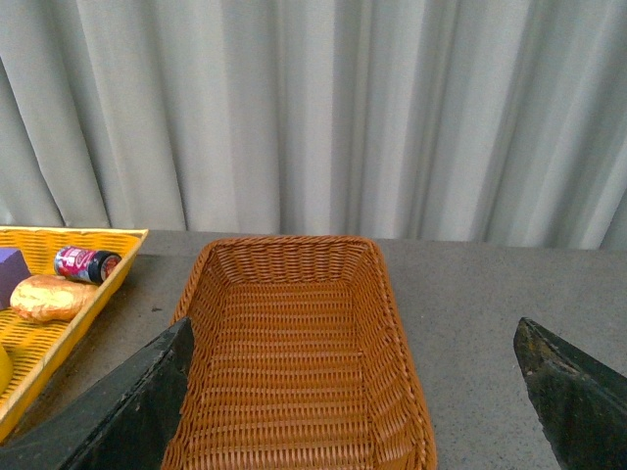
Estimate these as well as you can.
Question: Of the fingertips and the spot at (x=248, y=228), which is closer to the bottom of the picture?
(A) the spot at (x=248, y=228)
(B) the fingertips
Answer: B

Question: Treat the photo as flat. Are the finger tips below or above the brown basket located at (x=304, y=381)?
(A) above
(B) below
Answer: A

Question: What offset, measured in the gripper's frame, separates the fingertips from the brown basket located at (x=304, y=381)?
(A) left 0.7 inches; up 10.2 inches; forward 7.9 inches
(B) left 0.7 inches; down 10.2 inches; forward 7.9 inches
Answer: B

